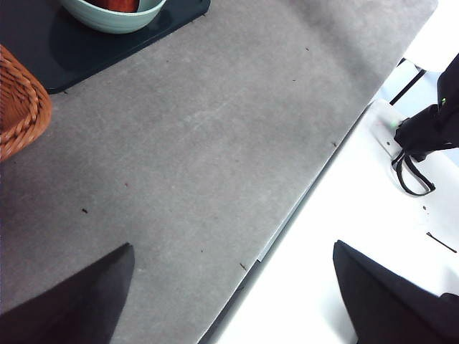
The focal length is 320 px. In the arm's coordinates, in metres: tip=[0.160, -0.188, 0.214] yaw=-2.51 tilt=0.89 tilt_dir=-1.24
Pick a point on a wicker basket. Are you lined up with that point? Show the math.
Wicker basket: at (24, 99)
Going straight down, the gripper lands at: (160, 303)
Gap right in the image ≈ -0.125 m
Gap up in the image ≈ 0.135 m
Image right, in the arm's axes = (cos(yaw), sin(yaw)) = (cos(-2.51), sin(-2.51)) = (-0.807, -0.590)
Image up, in the arm's axes = (-sin(yaw), cos(yaw)) = (0.590, -0.807)
Move = gap right × image right + gap up × image up = -0.125 × (-0.807, -0.590) + 0.135 × (0.590, -0.807) = (0.181, -0.035) m
New position = tip + move = (0.160, -0.188) + (0.181, -0.035) = (0.341, -0.223) m
Distance to move = √(0.181² + (-0.035)²) = 0.184 m
Lined up (within 0.02 m)? 0.184 ≥ 0.02, so no
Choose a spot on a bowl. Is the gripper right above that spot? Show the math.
Bowl: at (101, 19)
Going straight down, the gripper lands at: (160, 303)
Gap right in the image ≈ -0.090 m
Gap up in the image ≈ 0.245 m
Image right, in the arm's axes = (cos(yaw), sin(yaw)) = (cos(-2.51), sin(-2.51)) = (-0.807, -0.590)
Image up, in the arm's axes = (-sin(yaw), cos(yaw)) = (0.590, -0.807)
Move = gap right × image right + gap up × image up = -0.090 × (-0.807, -0.590) + 0.245 × (0.590, -0.807) = (0.217, -0.145) m
New position = tip + move = (0.160, -0.188) + (0.217, -0.145) = (0.377, -0.333) m
Distance to move = √(0.217² + (-0.145)²) = 0.261 m
Lined up (within 0.02 m)? 0.261 ≥ 0.02, so no
